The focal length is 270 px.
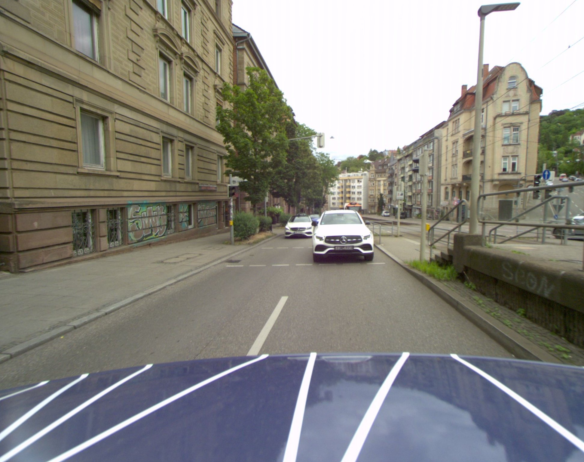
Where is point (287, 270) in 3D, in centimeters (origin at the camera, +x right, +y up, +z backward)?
(-10, -115, -816)

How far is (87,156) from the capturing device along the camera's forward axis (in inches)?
371

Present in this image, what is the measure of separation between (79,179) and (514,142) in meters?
42.4

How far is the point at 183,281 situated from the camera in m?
7.22

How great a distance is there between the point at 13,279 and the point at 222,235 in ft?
37.8

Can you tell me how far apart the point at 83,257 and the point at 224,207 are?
409 inches

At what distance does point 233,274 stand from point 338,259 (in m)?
3.45

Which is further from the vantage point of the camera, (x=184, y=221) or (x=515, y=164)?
(x=515, y=164)

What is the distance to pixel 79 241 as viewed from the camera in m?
9.00

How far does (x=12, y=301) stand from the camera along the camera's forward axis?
18.7 feet

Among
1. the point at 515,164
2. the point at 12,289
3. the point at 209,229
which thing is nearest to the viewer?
the point at 12,289

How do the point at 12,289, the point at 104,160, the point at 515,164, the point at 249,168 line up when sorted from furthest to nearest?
the point at 515,164, the point at 249,168, the point at 104,160, the point at 12,289

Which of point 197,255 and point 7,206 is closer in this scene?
point 7,206

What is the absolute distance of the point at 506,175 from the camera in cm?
3236

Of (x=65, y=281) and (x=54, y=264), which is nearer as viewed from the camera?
(x=65, y=281)

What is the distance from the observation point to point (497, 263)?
3819 millimetres

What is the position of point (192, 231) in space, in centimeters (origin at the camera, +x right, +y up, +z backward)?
(-520, 0, -1509)

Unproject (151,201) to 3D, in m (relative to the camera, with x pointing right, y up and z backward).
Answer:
(-5.66, 1.25, -11.68)

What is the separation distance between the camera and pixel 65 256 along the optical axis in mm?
8198

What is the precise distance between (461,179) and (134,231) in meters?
44.6

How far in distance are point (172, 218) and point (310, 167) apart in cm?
1619

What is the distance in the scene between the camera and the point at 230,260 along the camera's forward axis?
33.0ft

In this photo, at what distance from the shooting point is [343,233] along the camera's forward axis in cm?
867
